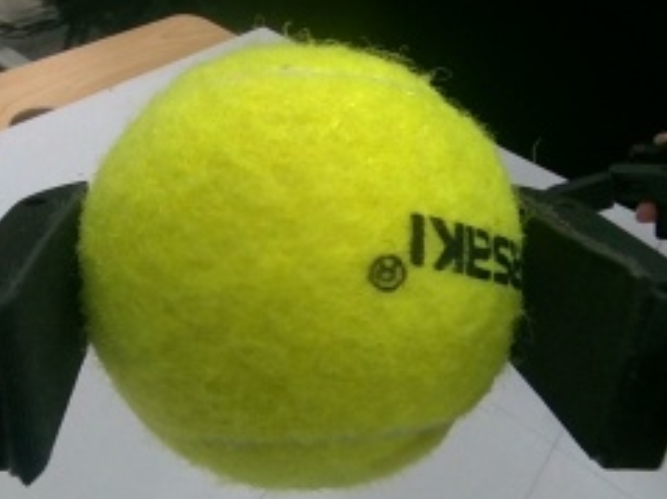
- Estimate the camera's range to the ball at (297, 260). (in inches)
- 3.0 inches
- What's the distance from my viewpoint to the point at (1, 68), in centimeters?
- 170.3 centimeters
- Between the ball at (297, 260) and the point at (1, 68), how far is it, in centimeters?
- 197.4 centimeters
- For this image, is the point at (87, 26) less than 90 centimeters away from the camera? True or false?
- False
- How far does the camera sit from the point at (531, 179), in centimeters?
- 51.0 centimeters
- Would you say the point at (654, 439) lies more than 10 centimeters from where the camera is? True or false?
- False
